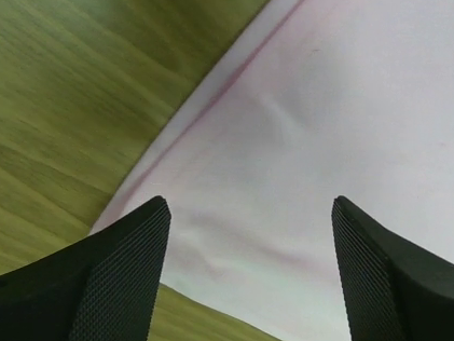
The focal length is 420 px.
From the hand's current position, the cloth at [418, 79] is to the right.
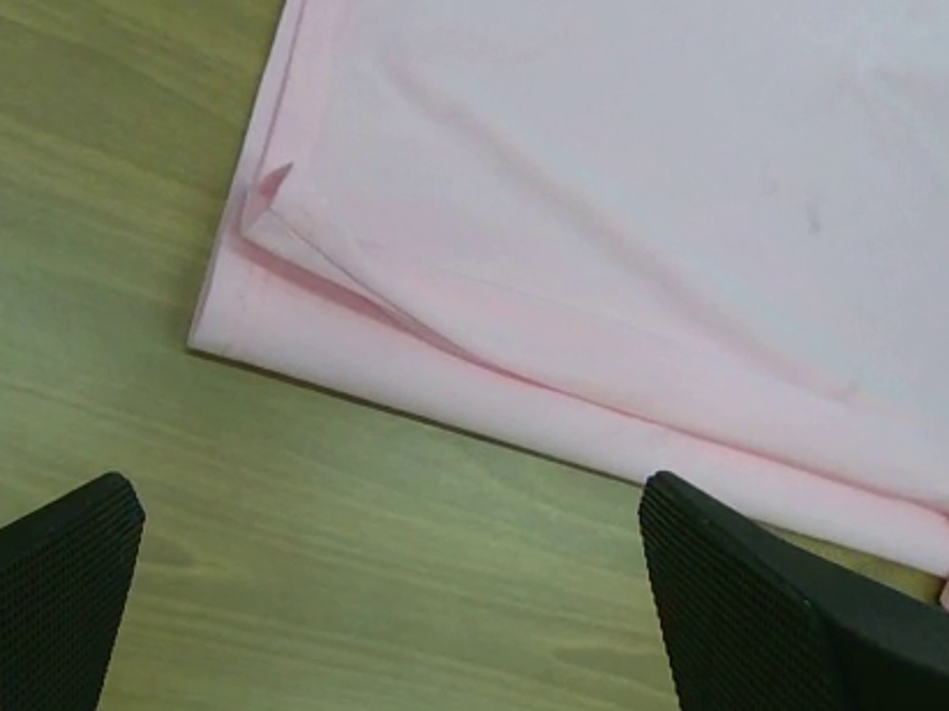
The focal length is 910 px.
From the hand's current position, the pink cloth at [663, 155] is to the right.
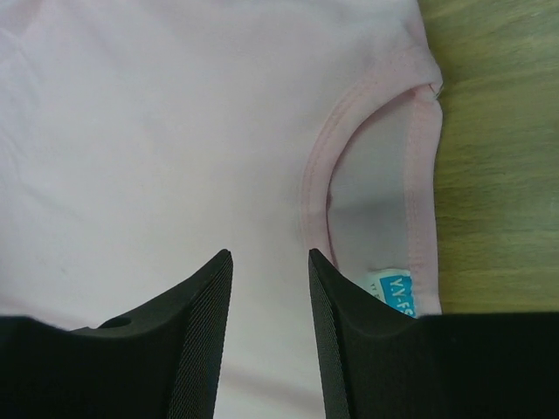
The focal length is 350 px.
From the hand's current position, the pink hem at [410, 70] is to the right.
